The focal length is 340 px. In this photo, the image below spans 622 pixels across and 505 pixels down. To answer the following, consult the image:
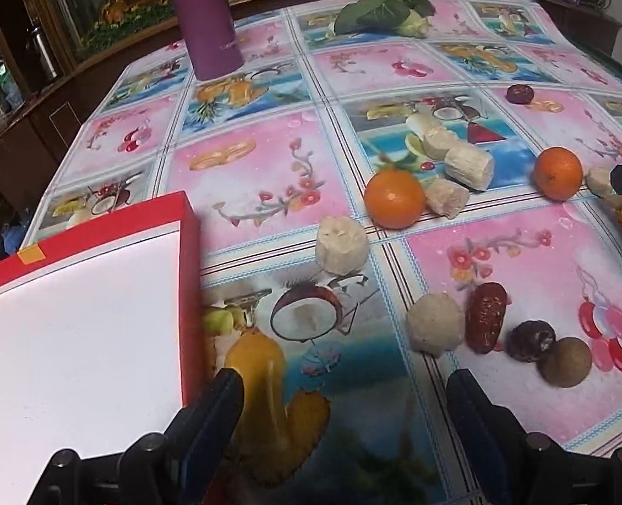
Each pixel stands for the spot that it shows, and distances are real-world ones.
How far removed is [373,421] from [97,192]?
11.28 inches

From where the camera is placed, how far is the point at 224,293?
172 millimetres

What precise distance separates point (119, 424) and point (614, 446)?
0.231 meters

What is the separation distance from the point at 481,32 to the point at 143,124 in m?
0.481

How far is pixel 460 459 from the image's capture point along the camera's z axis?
0.104m

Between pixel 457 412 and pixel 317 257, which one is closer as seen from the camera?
pixel 457 412

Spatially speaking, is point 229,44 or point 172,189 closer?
point 172,189

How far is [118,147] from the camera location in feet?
0.993

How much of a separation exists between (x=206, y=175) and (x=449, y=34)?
1.296 ft

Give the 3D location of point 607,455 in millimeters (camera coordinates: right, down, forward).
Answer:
(128, 86, 84)

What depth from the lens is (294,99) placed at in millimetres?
287

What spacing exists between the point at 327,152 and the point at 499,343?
16.4 centimetres

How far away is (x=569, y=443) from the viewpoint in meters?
0.094

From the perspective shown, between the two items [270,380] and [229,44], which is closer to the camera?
[270,380]

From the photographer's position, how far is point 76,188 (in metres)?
0.268

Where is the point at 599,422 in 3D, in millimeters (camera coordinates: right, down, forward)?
(126, 73, 94)

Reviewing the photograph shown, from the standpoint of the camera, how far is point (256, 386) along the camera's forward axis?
0.457 feet

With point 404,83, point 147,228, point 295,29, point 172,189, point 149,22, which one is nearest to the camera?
point 147,228

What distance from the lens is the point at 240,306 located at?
0.166 meters

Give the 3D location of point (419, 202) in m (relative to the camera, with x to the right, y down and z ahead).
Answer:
(0.054, -0.026, 0.165)

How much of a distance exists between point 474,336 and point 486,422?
2.41 inches

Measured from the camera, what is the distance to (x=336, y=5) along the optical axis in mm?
432

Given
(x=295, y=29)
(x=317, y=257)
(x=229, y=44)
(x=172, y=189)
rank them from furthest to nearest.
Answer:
(x=295, y=29) → (x=229, y=44) → (x=172, y=189) → (x=317, y=257)
